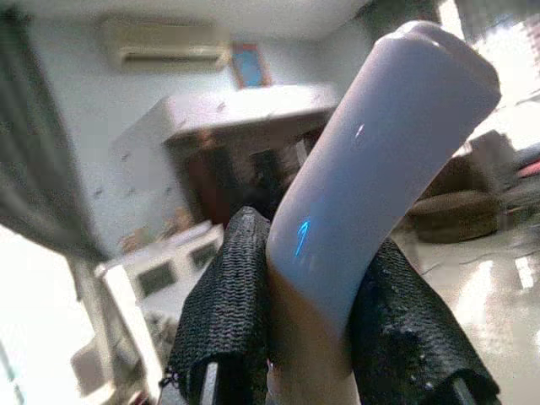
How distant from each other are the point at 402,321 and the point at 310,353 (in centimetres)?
2.3

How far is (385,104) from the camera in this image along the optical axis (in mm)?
62

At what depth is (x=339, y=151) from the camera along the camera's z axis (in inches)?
2.59

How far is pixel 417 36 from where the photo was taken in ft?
0.195

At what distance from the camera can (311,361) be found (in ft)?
0.232

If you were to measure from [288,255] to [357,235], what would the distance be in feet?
0.045

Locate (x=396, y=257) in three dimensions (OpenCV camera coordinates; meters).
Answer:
(0.026, 0.012, 0.067)

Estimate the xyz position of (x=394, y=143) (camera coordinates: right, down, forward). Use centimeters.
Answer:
(2.3, -1.0, 6.2)

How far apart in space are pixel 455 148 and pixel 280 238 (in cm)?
3.9

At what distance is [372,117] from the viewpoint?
63mm

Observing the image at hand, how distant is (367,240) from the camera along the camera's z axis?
6.4 centimetres

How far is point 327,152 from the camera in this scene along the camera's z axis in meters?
0.067

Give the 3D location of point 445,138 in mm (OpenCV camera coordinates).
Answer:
(34, -12, 64)

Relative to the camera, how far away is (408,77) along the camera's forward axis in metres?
0.060

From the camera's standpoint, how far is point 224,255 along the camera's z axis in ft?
0.221

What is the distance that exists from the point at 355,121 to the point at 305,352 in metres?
0.048
